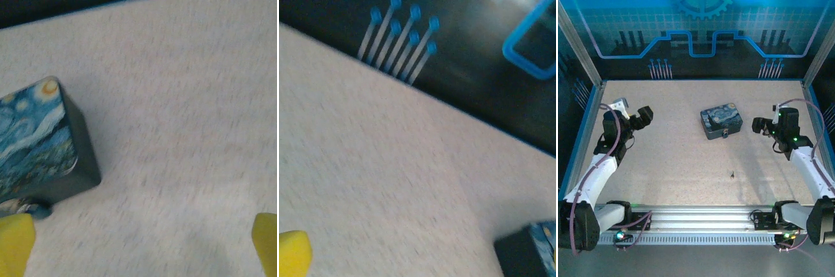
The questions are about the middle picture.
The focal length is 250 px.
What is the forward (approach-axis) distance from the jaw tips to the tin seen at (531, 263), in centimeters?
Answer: 16.6cm
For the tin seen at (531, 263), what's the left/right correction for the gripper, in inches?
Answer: 5.3in right
